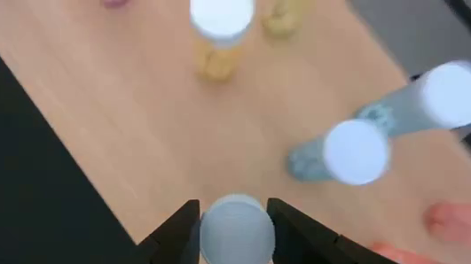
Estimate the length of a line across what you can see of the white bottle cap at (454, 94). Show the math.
Actual size ≈ 2.7 cm
Edges: (448, 63), (460, 126)
Size in pixels = √((460 − 448)² + (126 − 63)²) = 64 px
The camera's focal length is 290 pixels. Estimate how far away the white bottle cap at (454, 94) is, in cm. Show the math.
Distance from the camera = focal length × actual size ÷ size in pixels = 290 × 2.7 ÷ 64 = 12.2 cm
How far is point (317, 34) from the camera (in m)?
0.184
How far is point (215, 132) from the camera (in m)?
0.179
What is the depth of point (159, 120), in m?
0.180
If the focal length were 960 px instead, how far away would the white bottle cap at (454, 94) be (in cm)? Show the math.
Distance from the camera = focal length × actual size ÷ size in pixels = 960 × 2.7 ÷ 64 = 40.5 cm
